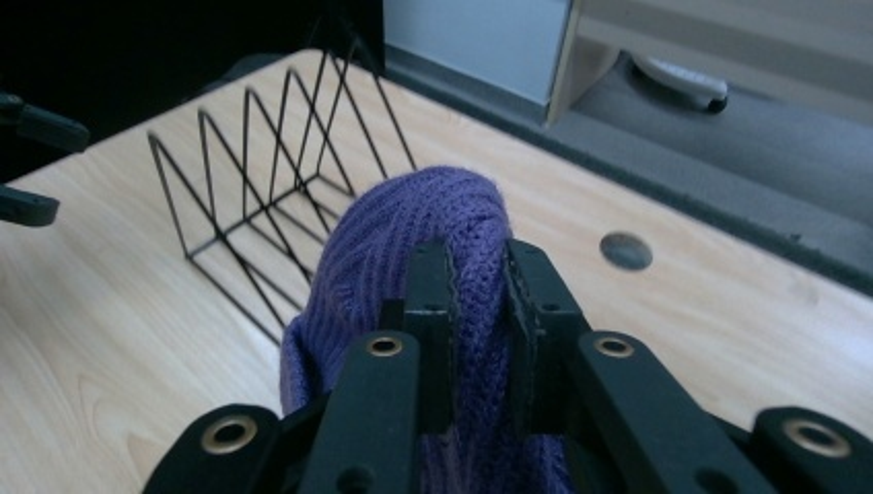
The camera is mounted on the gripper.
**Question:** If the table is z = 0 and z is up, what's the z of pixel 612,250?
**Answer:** about 0.0cm

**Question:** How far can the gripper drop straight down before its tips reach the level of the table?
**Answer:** about 23.1cm

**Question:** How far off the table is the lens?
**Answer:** about 31.9cm

